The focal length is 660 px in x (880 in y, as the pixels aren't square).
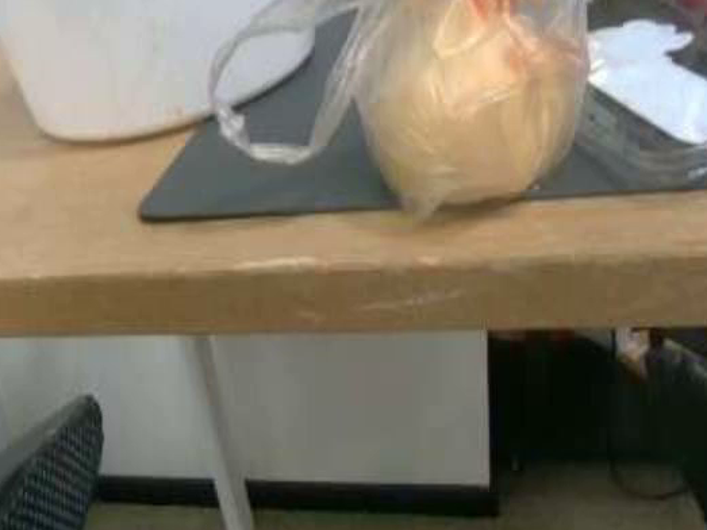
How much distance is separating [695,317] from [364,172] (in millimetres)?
136

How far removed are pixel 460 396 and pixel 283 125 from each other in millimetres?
715

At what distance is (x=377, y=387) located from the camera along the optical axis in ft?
3.380

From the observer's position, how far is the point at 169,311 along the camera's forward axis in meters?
0.260

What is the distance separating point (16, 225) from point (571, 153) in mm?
258

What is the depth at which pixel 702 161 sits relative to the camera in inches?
9.17

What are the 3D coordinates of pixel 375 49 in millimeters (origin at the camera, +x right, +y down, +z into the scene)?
(8, -60, 251)

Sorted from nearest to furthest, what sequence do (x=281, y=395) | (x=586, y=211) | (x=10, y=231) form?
1. (x=586, y=211)
2. (x=10, y=231)
3. (x=281, y=395)

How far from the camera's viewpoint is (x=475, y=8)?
0.239 m

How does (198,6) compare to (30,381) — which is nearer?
(198,6)

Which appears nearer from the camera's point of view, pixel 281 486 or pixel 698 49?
pixel 698 49

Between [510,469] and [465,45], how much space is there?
986 mm

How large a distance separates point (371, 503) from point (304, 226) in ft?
2.908

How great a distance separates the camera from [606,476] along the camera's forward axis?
110.4 cm

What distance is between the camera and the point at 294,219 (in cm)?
27.1

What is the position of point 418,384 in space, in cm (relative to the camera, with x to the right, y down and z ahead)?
(9.9, 14.1, 101.5)

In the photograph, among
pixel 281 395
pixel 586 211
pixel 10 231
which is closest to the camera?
pixel 586 211

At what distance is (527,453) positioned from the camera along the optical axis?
1.154m

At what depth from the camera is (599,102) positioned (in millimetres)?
301

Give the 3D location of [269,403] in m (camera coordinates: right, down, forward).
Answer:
(-0.141, 0.175, 1.077)

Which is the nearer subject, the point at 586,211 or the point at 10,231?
the point at 586,211

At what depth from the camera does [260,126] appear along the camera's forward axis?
1.170ft

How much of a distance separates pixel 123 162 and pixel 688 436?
0.312 m
